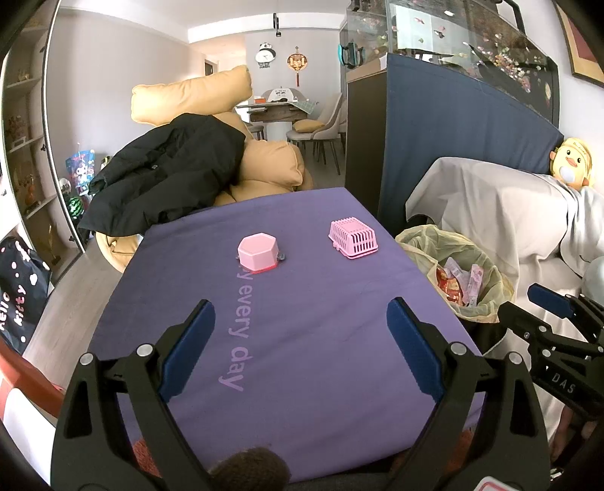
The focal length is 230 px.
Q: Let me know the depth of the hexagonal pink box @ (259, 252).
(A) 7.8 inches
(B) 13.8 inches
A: (B) 13.8 inches
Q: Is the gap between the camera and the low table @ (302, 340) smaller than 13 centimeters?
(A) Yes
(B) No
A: (B) No
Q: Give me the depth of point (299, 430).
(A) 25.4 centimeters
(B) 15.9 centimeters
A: (B) 15.9 centimeters
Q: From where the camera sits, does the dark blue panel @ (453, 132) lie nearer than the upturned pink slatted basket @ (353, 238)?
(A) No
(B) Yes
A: (A) No
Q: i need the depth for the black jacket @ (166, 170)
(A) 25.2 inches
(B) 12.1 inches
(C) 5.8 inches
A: (A) 25.2 inches
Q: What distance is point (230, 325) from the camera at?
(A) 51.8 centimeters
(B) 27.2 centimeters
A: (B) 27.2 centimeters
